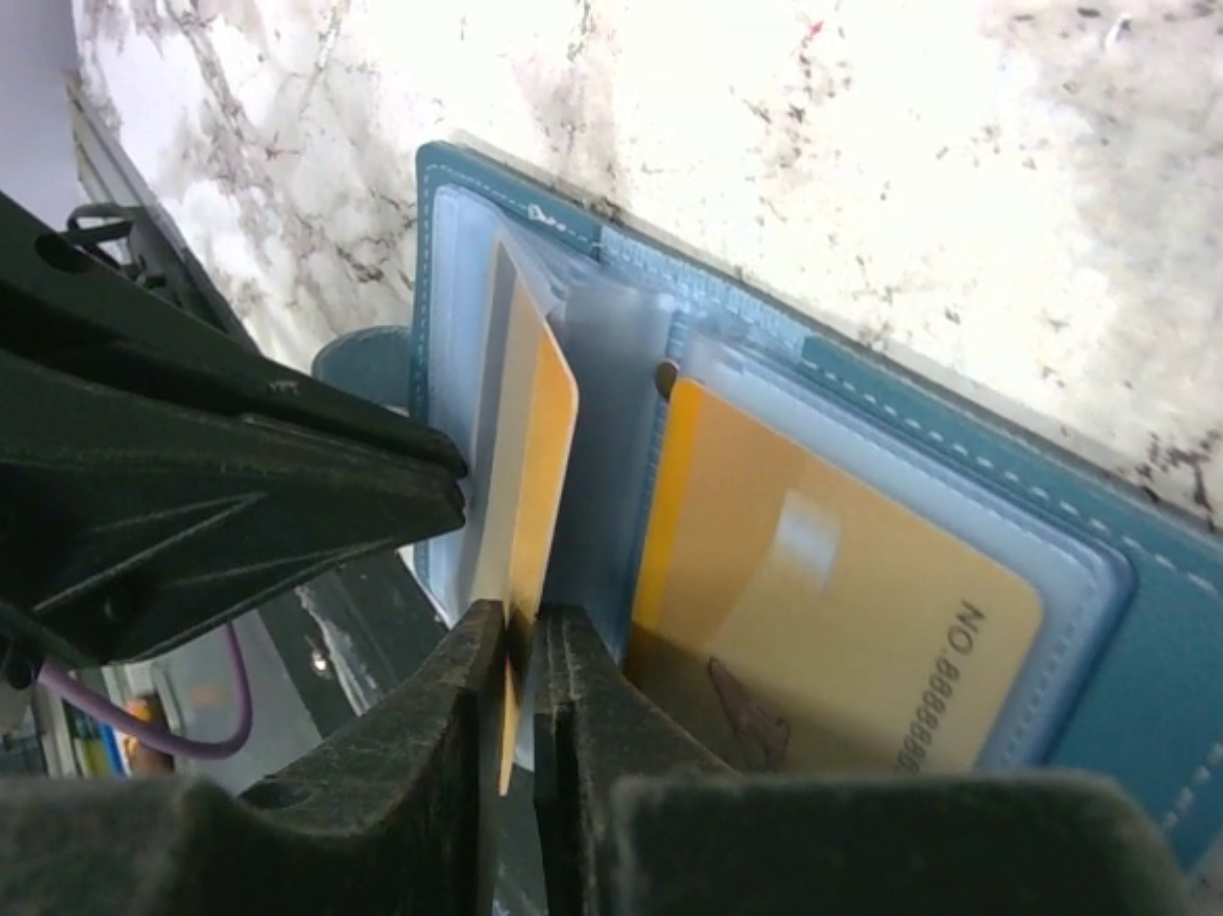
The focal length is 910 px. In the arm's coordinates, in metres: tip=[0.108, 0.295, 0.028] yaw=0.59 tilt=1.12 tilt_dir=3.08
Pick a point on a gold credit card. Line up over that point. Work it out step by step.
Gold credit card: pixel (833, 631)
Going straight down, the gripper lands at: (613, 595)
Gap right in the image ≈ 0.057 m
Gap up in the image ≈ 0.017 m, after correcting for the viewing angle (in raw pixels, the point is below the landing spot)
Image right, in the arm's axes = (cos(yaw), sin(yaw)) = (cos(0.59), sin(0.59)) = (0.831, 0.556)
Image up, in the arm's axes = (-sin(yaw), cos(yaw)) = (-0.556, 0.831)
Move = gap right × image right + gap up × image up = 0.057 × (0.831, 0.556) + 0.017 × (-0.556, 0.831) = (0.038, 0.046) m
Target = tip + move = (0.108, 0.295) + (0.038, 0.046) = (0.146, 0.341) m
Length of the move = √(0.038² + 0.046²) = 0.060 m
Lined up before moving (within 0.02 m)? 0.060 ≥ 0.02, so no
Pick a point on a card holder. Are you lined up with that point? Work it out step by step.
Card holder: pixel (1219, 647)
Going straight down, the gripper lands at: (613, 595)
Gap right in the image ≈ 0.092 m
Gap up in the image ≈ 0.028 m, after correcting for the viewing angle (in raw pixels, the point is below the landing spot)
Image right, in the arm's axes = (cos(yaw), sin(yaw)) = (cos(0.59), sin(0.59)) = (0.831, 0.556)
Image up, in the arm's axes = (-sin(yaw), cos(yaw)) = (-0.556, 0.831)
Move = gap right × image right + gap up × image up = 0.092 × (0.831, 0.556) + 0.028 × (-0.556, 0.831) = (0.061, 0.074) m
Target = tip + move = (0.108, 0.295) + (0.061, 0.074) = (0.169, 0.369) m
Length of the move = √(0.061² + 0.074²) = 0.096 m
Lined up (within 0.02 m)? 0.096 ≥ 0.02, so no
